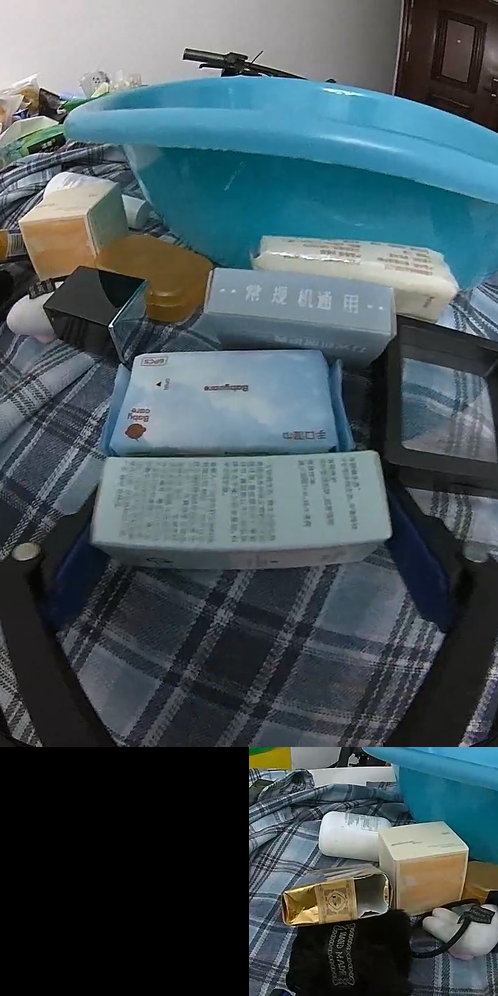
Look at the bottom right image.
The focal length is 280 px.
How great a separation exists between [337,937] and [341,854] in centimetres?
11.6

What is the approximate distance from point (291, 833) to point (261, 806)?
0.04 meters

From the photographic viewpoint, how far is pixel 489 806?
181 millimetres

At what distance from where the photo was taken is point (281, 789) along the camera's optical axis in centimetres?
37.3

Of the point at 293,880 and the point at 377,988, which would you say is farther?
the point at 293,880

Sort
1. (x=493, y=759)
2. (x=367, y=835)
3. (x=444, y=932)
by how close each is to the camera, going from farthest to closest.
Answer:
1. (x=493, y=759)
2. (x=367, y=835)
3. (x=444, y=932)

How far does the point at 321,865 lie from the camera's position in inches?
10.03

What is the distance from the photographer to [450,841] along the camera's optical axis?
0.591 feet

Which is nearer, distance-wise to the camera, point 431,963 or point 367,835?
point 431,963

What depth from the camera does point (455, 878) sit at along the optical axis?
18.1cm

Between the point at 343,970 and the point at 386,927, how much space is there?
0.103ft

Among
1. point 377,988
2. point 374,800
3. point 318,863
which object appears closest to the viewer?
point 377,988

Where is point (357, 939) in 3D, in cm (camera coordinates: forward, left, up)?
(13.2, 0.8, -3.3)

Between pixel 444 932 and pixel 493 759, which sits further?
pixel 493 759

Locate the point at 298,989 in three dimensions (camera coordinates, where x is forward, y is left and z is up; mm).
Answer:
(121, 37, -54)

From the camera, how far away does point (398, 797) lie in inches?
13.04

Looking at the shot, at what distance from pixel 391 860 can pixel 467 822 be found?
0.249 ft

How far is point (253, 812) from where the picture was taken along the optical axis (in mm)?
253

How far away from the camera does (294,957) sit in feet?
0.43

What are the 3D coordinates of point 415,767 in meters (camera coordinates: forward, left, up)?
(0.174, -0.025, 0.069)

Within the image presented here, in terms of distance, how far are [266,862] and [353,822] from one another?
0.09m

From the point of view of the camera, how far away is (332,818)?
233 millimetres

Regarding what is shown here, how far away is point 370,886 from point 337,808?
192 millimetres
